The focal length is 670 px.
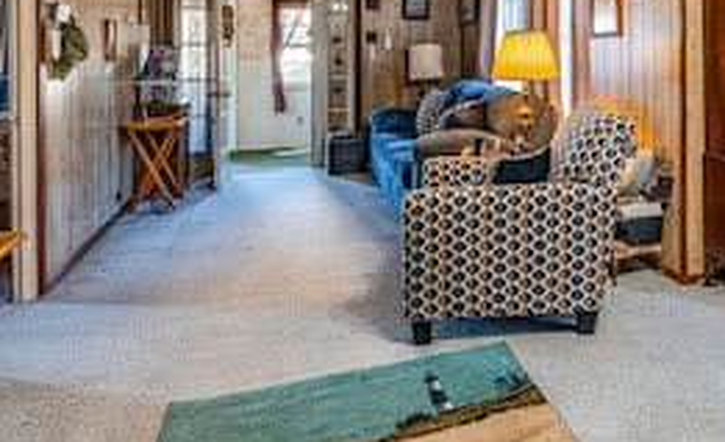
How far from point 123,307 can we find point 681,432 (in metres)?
2.74

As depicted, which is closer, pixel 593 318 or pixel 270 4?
pixel 593 318

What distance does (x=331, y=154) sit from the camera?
287 inches

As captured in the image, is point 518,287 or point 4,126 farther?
point 4,126

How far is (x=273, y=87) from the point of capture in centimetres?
976

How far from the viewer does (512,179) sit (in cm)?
298

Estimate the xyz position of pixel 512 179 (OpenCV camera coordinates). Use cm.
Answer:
(69, -19, 298)

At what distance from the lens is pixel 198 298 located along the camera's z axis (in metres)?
3.88

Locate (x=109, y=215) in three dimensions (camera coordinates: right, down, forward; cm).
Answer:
(-174, -11, 558)

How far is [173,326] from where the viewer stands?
11.6 feet

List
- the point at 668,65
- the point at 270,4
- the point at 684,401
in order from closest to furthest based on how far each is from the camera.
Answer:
the point at 684,401
the point at 668,65
the point at 270,4

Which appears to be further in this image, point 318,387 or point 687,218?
point 687,218

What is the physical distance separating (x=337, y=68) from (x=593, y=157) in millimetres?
5107

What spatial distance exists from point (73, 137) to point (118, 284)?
40.3 inches

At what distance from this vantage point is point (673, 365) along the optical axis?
2.61 meters

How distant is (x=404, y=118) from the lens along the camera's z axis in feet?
22.1

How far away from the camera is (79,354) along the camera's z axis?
3.30 m

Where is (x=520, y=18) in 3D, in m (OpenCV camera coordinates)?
(1.36, -1.74, 5.47)

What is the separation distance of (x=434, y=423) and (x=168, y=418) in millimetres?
924

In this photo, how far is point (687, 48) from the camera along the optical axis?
3273 millimetres

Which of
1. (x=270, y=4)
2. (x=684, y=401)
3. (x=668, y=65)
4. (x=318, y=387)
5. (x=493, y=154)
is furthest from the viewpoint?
(x=270, y=4)

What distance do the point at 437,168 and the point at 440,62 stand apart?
3.53 m

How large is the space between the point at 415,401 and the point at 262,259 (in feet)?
7.04
